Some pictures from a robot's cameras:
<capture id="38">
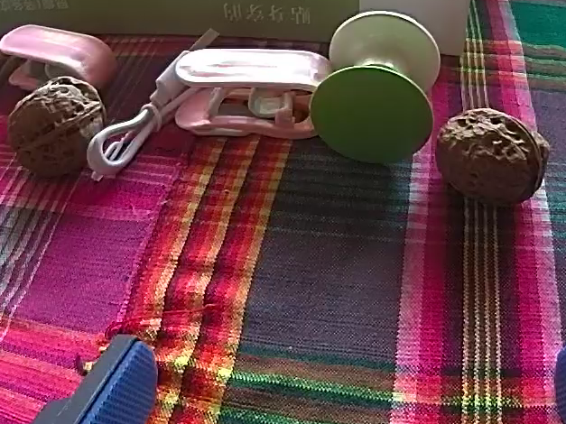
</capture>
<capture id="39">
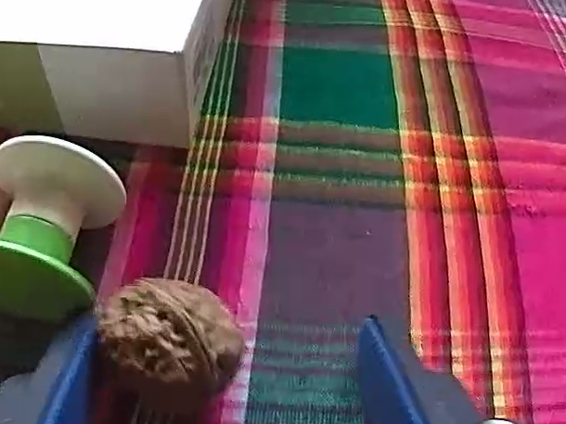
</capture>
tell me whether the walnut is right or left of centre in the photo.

left

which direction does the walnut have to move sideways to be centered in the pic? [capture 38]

left

